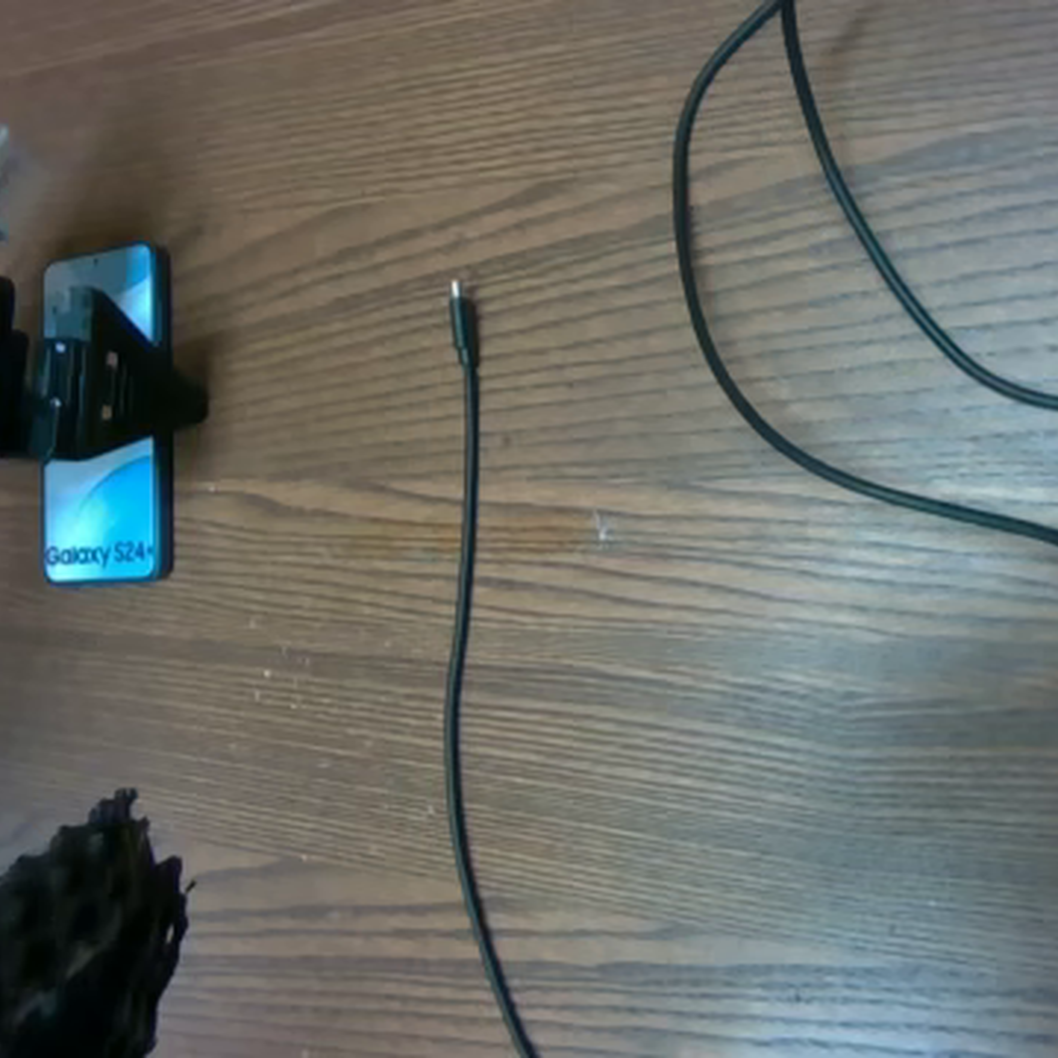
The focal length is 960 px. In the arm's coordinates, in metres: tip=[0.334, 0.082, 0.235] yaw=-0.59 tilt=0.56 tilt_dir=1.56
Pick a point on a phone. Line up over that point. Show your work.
Phone: pixel (110, 489)
Where the gripper would land: (891, 649)
Gap right in the image ~ -0.352 m
Gap up in the image ~ 0.059 m
Image right, in the arm's axes = (cos(yaw), sin(yaw)) = (cos(-0.59), sin(-0.59)) = (0.831, -0.556)
Image up, in the arm's axes = (-sin(yaw), cos(yaw)) = (0.556, 0.831)
Move = gap right * image right + gap up * image up = -0.352 * (0.831, -0.556) + 0.059 * (0.556, 0.831) = (-0.260, 0.245) m
Target = tip + move = (0.334, 0.082) + (-0.260, 0.245) = (0.074, 0.327) m
Distance to move = sqrt((-0.260)**2 + 0.245**2) = 0.357 m
Already lined up (within 0.02 m)? 0.357 >= 0.02, so no
